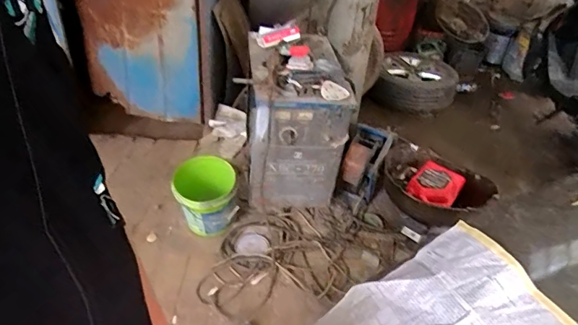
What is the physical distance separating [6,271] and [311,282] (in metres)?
1.566

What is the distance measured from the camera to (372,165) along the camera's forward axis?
6.370 feet

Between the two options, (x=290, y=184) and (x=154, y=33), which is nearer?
(x=290, y=184)

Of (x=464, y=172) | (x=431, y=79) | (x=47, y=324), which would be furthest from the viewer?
(x=431, y=79)

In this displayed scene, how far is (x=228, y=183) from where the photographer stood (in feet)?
5.823

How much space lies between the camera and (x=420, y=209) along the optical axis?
6.061 feet

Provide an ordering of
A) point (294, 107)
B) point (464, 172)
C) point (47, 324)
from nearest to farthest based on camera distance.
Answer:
point (47, 324)
point (294, 107)
point (464, 172)

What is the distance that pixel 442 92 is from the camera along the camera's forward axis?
275.8cm

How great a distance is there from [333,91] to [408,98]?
1275 mm

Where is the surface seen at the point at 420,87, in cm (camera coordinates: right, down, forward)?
(83.8, -47.5, 280.0)

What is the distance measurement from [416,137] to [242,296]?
1.594 metres

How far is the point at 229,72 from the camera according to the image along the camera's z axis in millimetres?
2405

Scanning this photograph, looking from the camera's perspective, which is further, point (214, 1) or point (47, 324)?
point (214, 1)

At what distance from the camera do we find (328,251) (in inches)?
72.50

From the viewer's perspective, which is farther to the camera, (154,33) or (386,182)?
(154,33)

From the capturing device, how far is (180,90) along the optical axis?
2287 mm

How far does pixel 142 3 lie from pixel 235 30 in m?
0.601

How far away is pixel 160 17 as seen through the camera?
2.146m

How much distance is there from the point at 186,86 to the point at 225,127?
29.6 cm

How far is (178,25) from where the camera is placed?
2.157m

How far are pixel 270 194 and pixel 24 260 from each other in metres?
1.660

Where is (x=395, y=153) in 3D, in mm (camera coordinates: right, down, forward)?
(534, -45, 2208)

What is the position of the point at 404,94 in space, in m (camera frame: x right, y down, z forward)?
(0.732, -0.429, 2.798)
